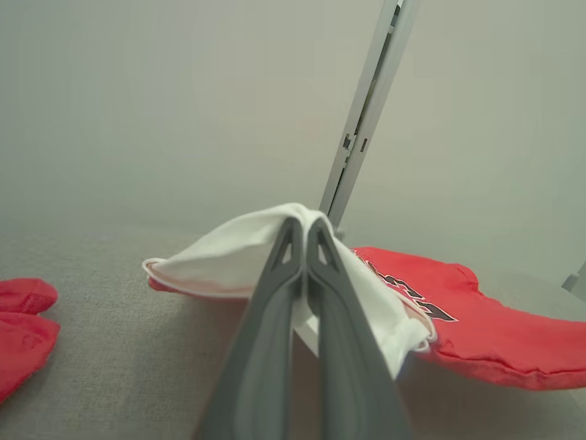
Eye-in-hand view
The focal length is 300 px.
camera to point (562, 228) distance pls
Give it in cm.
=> 100.8 centimetres
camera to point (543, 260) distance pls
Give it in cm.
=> 106.1 centimetres
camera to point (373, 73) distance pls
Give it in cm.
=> 68.3 centimetres
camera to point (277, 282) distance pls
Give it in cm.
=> 7.9 centimetres
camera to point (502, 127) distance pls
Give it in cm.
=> 80.2 centimetres
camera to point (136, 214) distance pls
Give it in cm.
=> 72.8 centimetres
